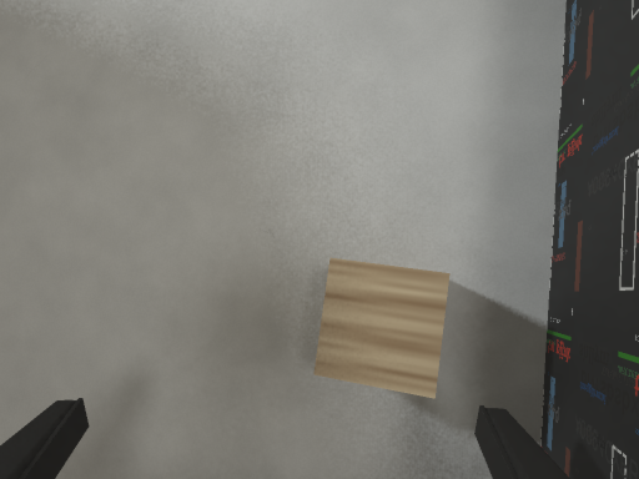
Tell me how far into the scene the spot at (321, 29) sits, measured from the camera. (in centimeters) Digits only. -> 20.2
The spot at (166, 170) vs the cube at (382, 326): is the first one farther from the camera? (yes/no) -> yes
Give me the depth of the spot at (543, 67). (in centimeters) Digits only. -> 17.8
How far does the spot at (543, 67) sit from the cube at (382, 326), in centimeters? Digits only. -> 12.3
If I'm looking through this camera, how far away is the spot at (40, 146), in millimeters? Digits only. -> 230
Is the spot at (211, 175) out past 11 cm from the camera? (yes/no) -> yes
